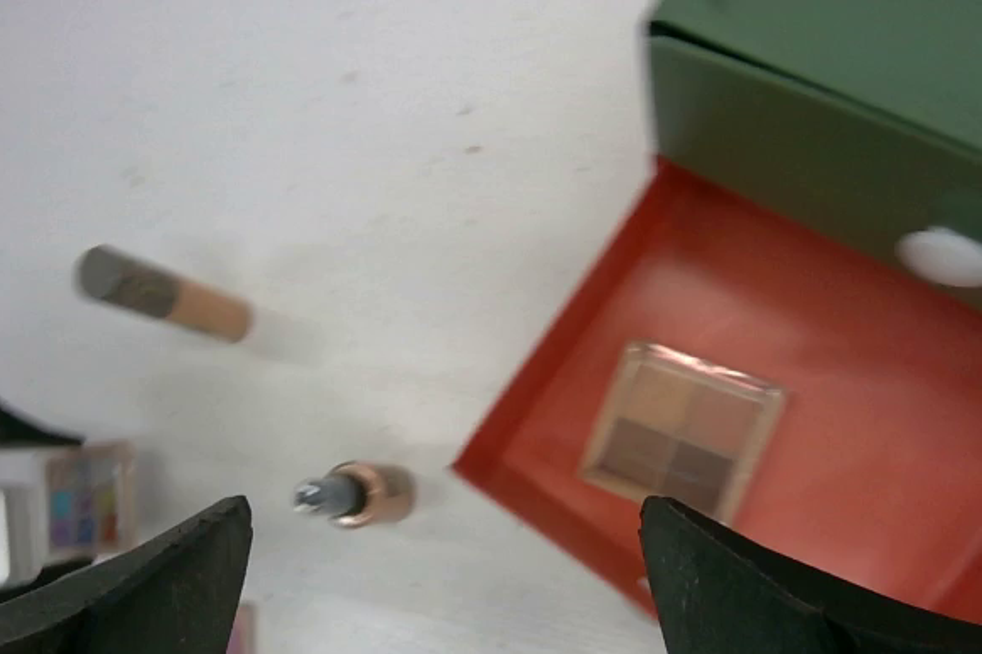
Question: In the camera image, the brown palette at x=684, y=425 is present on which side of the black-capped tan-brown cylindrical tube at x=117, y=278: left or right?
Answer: Right

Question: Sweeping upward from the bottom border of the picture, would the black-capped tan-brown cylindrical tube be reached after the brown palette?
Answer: Yes

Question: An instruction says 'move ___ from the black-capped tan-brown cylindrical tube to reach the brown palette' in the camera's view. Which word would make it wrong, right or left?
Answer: Left

